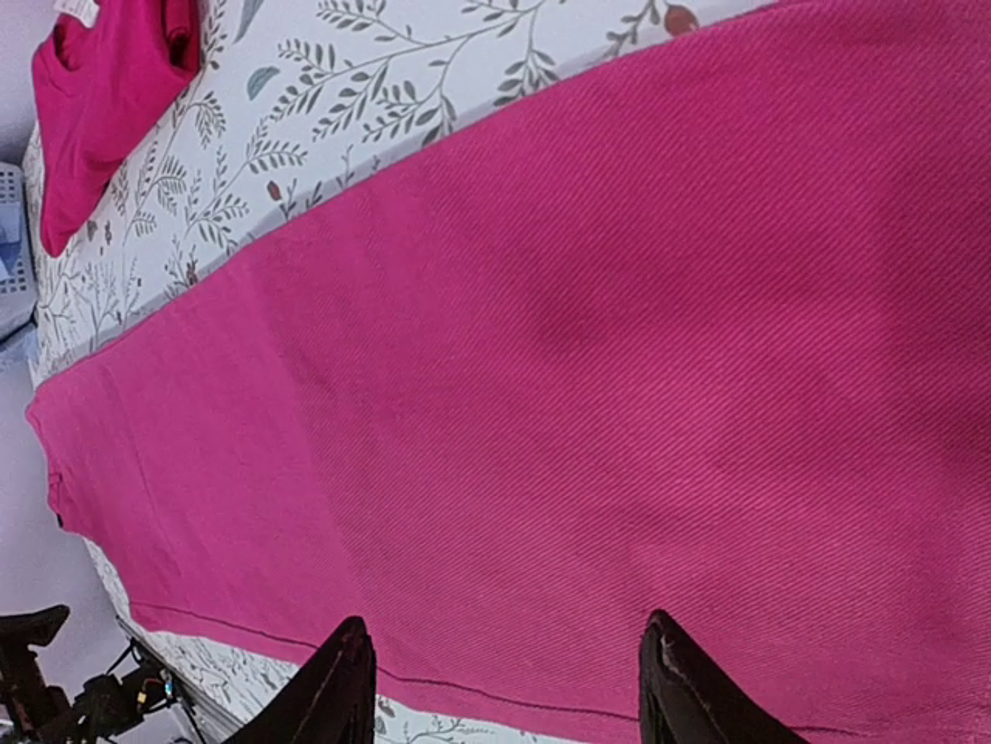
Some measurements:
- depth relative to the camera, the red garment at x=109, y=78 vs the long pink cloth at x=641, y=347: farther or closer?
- farther
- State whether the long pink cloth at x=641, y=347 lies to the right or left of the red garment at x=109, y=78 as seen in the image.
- right
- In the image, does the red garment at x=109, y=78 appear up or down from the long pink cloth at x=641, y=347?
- up
